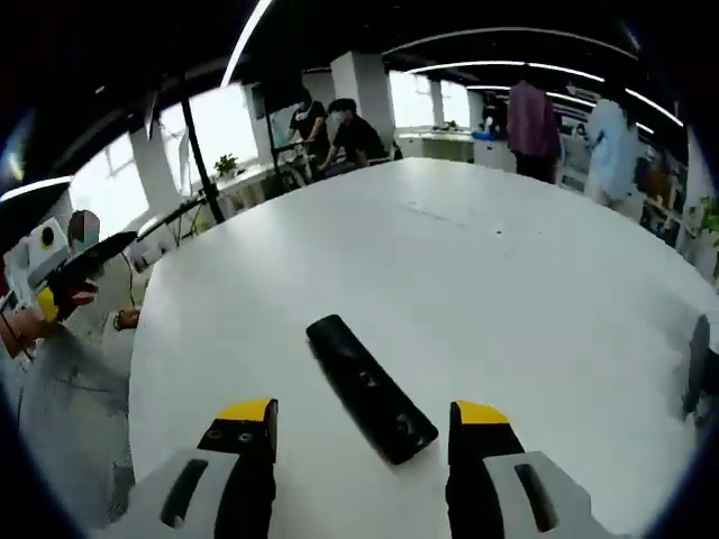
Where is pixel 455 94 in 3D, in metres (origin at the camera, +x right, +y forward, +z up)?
(1.776, 3.119, 3.635)

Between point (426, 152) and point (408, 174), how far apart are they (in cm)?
204.4

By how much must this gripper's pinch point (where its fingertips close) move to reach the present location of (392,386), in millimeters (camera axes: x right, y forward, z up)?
(12, 38, -20)

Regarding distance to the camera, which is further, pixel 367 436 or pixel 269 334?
pixel 269 334

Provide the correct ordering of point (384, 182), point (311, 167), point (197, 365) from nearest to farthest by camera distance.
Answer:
point (197, 365)
point (384, 182)
point (311, 167)

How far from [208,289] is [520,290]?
18.55 inches

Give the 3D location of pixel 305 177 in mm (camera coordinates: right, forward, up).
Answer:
(-501, 1903, 964)

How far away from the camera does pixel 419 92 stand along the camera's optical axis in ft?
9.79

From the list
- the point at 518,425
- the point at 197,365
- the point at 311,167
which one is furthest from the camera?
the point at 311,167

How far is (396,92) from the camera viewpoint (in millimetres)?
2840

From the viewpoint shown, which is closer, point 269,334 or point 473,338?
point 473,338

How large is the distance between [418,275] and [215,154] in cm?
374.5

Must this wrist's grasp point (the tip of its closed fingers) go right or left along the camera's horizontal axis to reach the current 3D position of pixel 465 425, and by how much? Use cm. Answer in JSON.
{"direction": "right", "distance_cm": 3.2}

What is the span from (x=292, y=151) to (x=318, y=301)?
189.9cm

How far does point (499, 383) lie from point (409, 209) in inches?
15.13

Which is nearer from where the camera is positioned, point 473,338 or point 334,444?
point 334,444

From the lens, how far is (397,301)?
260 millimetres

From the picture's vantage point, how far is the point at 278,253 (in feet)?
1.31

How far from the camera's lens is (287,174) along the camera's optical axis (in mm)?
1760

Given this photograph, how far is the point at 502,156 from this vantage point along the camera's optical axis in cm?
168.0

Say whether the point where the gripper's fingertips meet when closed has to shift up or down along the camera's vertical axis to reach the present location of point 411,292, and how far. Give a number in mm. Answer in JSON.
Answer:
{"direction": "up", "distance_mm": 49}

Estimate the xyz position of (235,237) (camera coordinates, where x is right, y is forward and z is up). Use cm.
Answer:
(-31.4, 52.2, 12.2)

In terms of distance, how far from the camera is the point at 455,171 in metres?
0.70

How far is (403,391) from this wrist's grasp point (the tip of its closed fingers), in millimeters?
62

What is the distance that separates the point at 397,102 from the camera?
2.95 m

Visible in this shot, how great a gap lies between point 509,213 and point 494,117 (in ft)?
8.62

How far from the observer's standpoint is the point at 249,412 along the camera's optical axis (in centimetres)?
8.8
